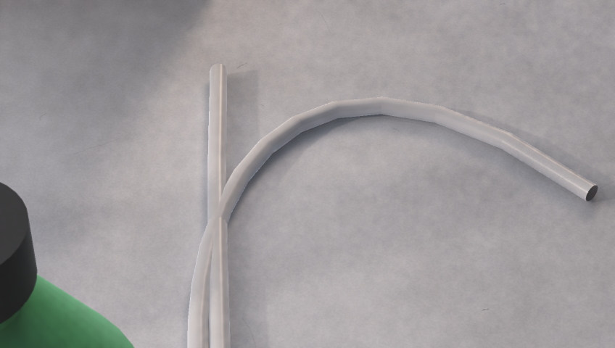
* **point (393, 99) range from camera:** 53.1 centimetres
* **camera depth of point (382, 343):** 44.5 centimetres
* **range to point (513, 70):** 55.7 centimetres
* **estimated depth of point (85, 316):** 28.0 centimetres
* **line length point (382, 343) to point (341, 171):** 8.5 centimetres
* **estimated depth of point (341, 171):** 50.9 centimetres
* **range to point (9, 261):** 24.6 centimetres
